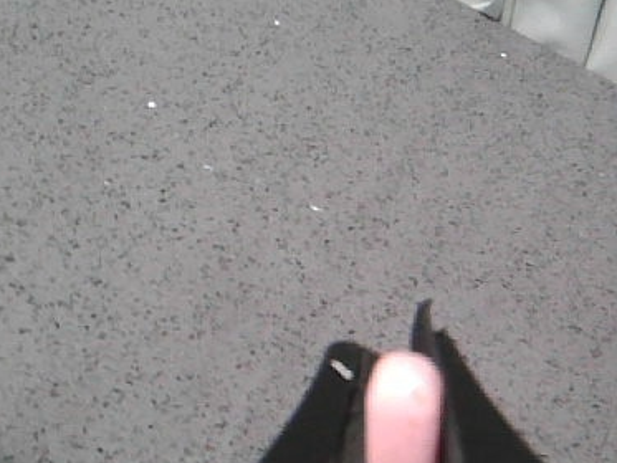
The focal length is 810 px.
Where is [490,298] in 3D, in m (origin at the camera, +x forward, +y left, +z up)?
(0.355, -0.080, -0.030)

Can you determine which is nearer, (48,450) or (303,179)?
(48,450)

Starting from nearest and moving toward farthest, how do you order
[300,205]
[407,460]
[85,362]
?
1. [407,460]
2. [85,362]
3. [300,205]

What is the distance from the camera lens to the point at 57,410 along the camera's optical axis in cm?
29.4

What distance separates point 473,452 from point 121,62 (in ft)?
1.168

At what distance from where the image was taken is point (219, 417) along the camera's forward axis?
11.90 inches

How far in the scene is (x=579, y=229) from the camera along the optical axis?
0.391 meters

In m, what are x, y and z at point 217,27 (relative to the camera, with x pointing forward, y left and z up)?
(0.435, 0.048, 0.109)

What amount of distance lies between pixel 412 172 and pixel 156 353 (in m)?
0.153

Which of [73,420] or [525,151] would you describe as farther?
[525,151]

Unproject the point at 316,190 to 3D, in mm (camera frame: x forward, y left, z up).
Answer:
(376, -4, 19)

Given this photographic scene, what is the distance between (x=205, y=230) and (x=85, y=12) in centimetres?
15.0

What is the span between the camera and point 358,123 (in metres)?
0.408

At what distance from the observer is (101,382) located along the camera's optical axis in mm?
303

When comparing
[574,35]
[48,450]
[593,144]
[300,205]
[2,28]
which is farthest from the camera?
[574,35]

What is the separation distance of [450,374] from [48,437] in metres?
0.221

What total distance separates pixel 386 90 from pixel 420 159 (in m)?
0.050

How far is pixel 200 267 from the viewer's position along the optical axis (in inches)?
13.38

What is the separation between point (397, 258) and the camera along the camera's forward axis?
36.0 cm

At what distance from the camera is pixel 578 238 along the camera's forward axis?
0.387m

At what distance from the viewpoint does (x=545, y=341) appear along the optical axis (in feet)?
1.137

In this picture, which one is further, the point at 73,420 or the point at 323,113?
the point at 323,113
